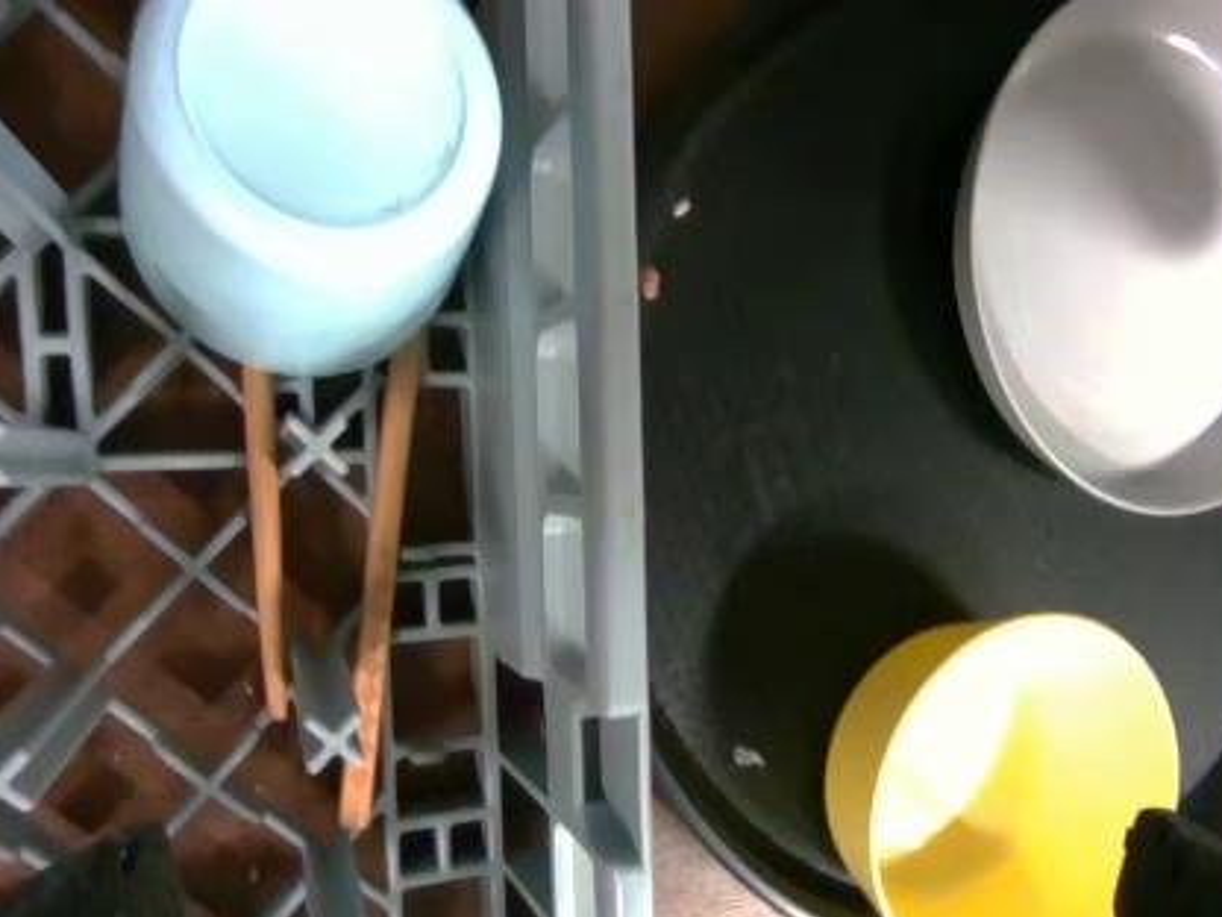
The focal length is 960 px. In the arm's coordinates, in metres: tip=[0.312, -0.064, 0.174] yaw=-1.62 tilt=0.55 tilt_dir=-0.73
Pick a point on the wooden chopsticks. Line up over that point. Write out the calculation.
Wooden chopsticks: at (380, 565)
Going straight down, the gripper lands at: (423, 630)
Error right in the image ~ -0.012 m
Error up in the image ~ 0.017 m
Image right, in the arm's axes = (cos(yaw), sin(yaw)) = (cos(-1.62), sin(-1.62)) = (-0.049, -0.999)
Image up, in the arm's axes = (-sin(yaw), cos(yaw)) = (0.999, -0.049)
Move = error right * image right + error up * image up = -0.012 * (-0.049, -0.999) + 0.017 * (0.999, -0.049) = (0.018, 0.011) m
Goal = tip + move = (0.312, -0.064) + (0.018, 0.011) = (0.330, -0.053) m
Distance to move = sqrt(0.018**2 + 0.011**2) = 0.021 m
Lined up to begin with (within 0.02 m)? 0.021 >= 0.02, so no
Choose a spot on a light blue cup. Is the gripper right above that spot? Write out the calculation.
Light blue cup: at (312, 163)
Going straight down, the gripper lands at: (423, 630)
Error right in the image ~ -0.029 m
Error up in the image ~ 0.089 m
Image right, in the arm's axes = (cos(yaw), sin(yaw)) = (cos(-1.62), sin(-1.62)) = (-0.049, -0.999)
Image up, in the arm's axes = (-sin(yaw), cos(yaw)) = (0.999, -0.049)
Move = error right * image right + error up * image up = -0.029 * (-0.049, -0.999) + 0.089 * (0.999, -0.049) = (0.090, 0.025) m
Goal = tip + move = (0.312, -0.064) + (0.090, 0.025) = (0.402, -0.039) m
Distance to move = sqrt(0.090**2 + 0.025**2) = 0.093 m
Lined up (within 0.02 m)? 0.093 >= 0.02, so no
